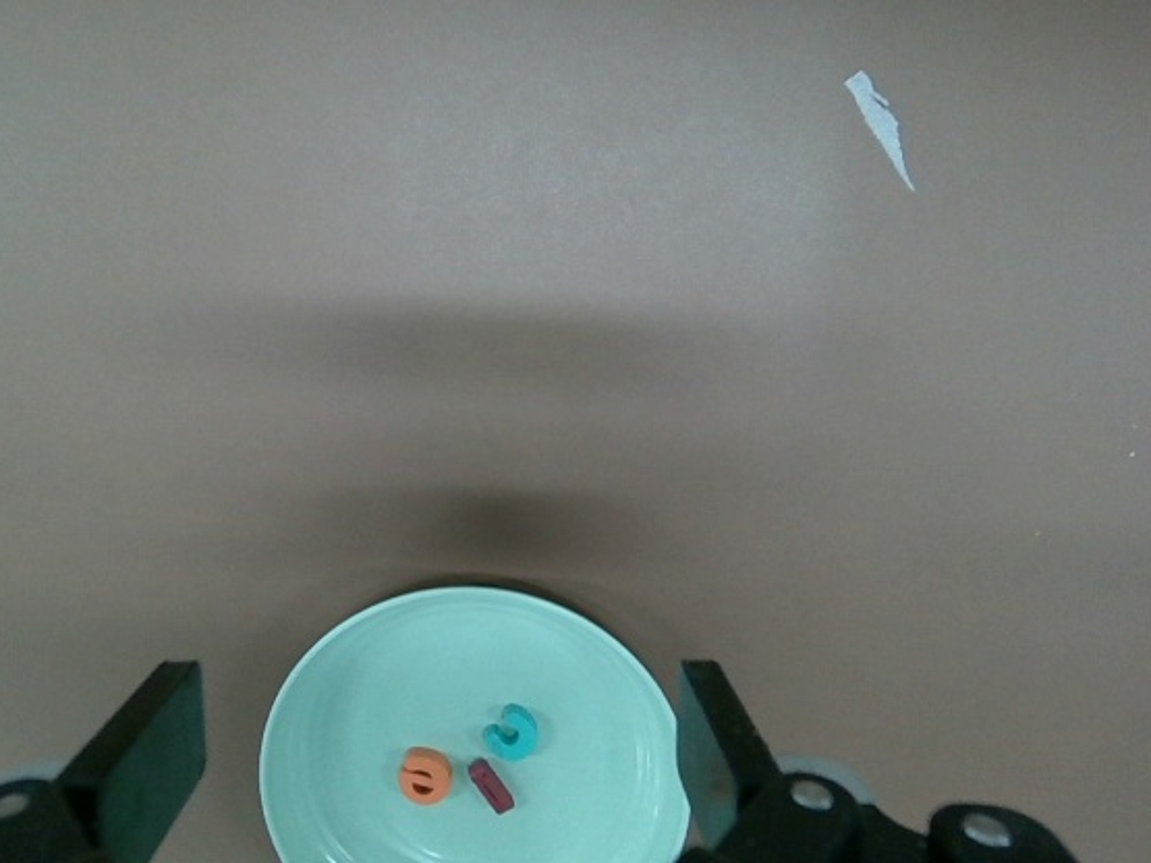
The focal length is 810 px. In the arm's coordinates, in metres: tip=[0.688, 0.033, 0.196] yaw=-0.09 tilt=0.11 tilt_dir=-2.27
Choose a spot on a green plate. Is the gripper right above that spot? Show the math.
Green plate: pixel (426, 666)
Spot straight below the gripper: (500, 430)
Offset right in the picture ≈ -0.036 m
Offset up in the picture ≈ -0.112 m
Picture right, in the arm's axes = (cos(yaw), sin(yaw)) = (cos(-0.09), sin(-0.09)) = (0.996, -0.090)
Picture up, in the arm's axes = (-sin(yaw), cos(yaw)) = (0.090, 0.996)
Move = offset right * picture right + offset up * picture up = -0.036 * (0.996, -0.090) + (-0.112) * (0.090, 0.996) = (-0.046, -0.108) m
Target = tip + move = (0.688, 0.033) + (-0.046, -0.108) = (0.642, -0.075) m
Length of the move = sqrt((-0.046)^2 + (-0.108)^2) = 0.117 m
Lined up (within 0.02 m)? 0.117 >= 0.02, so no
